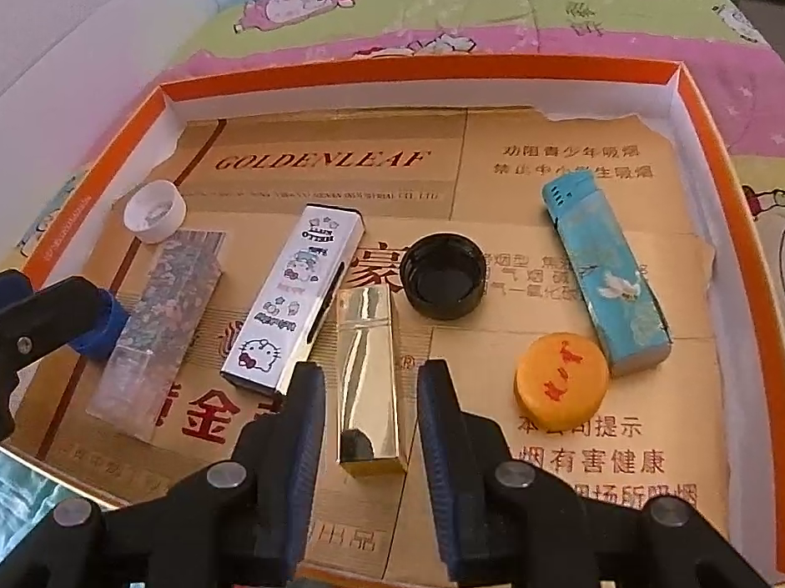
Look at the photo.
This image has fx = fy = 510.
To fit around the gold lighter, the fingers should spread 1.8 centimeters.
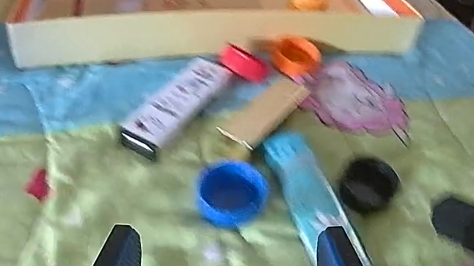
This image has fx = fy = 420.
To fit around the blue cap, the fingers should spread 3.2 centimeters.
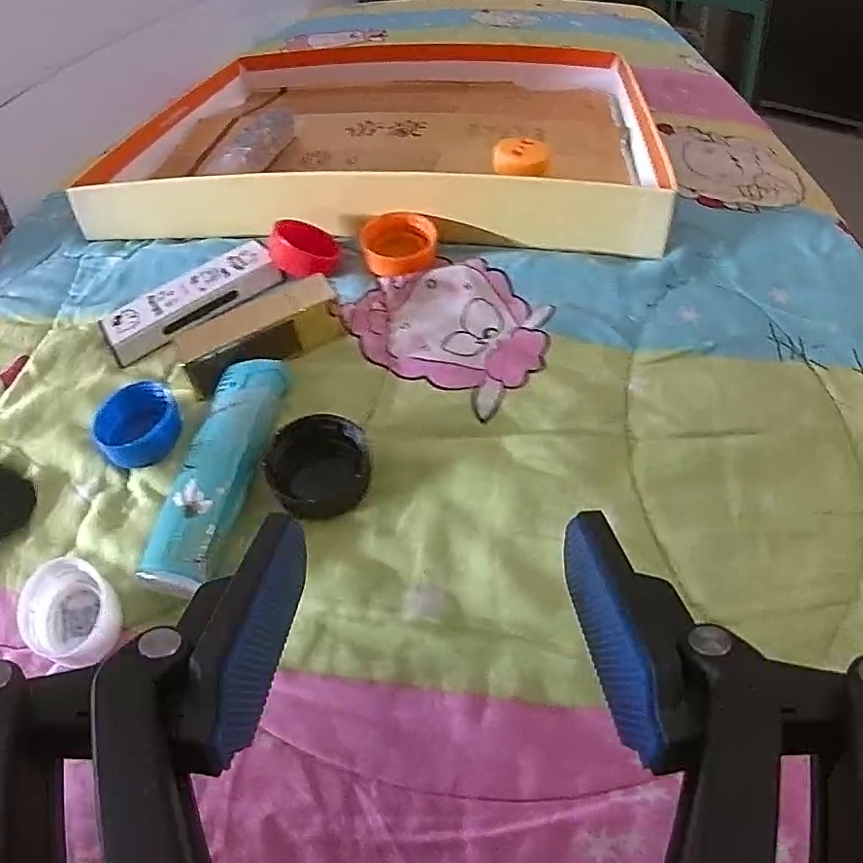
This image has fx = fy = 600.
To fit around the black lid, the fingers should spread 3.1 centimeters.
